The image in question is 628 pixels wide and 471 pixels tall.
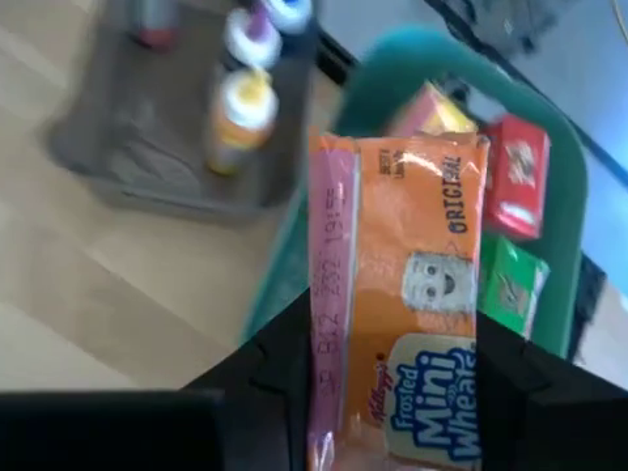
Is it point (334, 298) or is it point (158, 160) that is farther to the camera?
point (158, 160)

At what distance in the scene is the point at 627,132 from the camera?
186.0 cm

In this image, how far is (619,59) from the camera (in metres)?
1.956

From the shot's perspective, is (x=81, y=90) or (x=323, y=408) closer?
(x=323, y=408)

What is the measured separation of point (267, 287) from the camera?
26.9 cm

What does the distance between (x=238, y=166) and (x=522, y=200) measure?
0.642 feet

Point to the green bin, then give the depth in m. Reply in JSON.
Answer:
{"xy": [563, 157], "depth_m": 0.296}

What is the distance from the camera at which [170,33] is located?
1.084ft

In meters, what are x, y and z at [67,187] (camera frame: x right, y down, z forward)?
(-0.167, -0.032, 0.296)

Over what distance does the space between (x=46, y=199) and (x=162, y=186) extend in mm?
73

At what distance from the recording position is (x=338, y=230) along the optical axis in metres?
0.080

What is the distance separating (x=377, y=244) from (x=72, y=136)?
0.298 m

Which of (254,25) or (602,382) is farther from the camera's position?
(254,25)

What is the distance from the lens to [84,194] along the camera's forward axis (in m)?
0.299

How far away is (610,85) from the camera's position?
6.211 ft

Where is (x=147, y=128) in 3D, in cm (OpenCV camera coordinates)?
(-12.3, -7.9, 32.2)

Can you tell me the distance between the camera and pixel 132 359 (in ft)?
0.940

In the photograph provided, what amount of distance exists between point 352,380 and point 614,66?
8.178 feet
